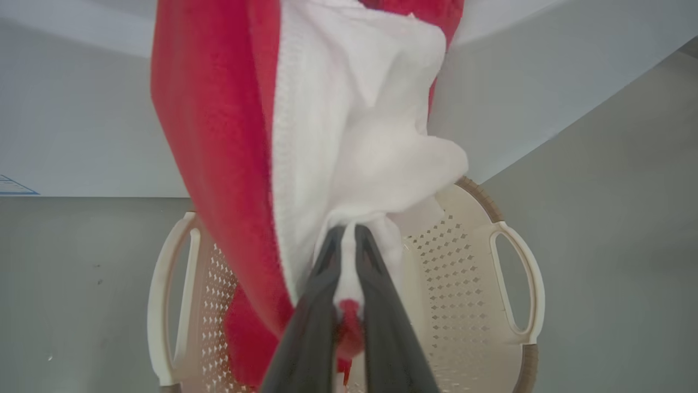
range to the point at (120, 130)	0.258 m.
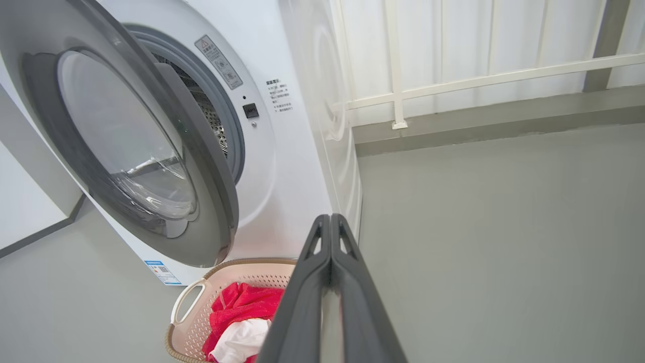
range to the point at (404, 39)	1.134 m.
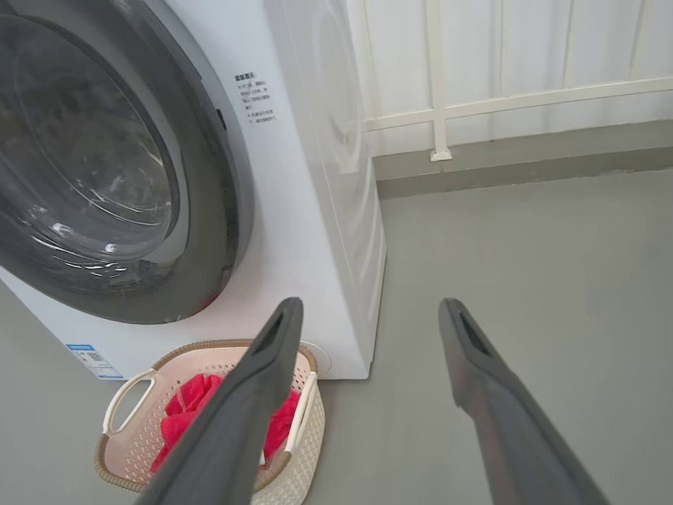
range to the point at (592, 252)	0.767 m.
